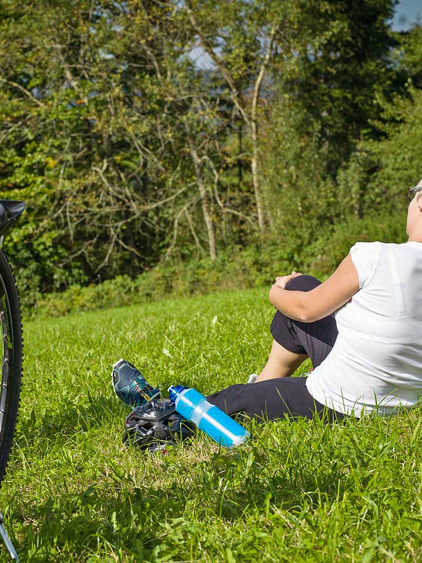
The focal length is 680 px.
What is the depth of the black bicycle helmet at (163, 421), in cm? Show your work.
Edges: (126, 443), (192, 423)
Physical size: about 31.2 cm
Size in pixels = sqrt((192 - 126)^2 + (443 - 423)^2) = 69 px
Depth = focal length * physical size / size in pixels = 680 * 31.2 / 69 = 307.5 cm
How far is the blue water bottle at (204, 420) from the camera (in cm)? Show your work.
Edges: (169, 387), (243, 443)
Physical size: about 40.6 cm
Size in pixels = sqrt((243 - 169)^2 + (443 - 387)^2) = 93 px
Depth = focal length * physical size / size in pixels = 680 * 40.6 / 93 = 296.9 cm
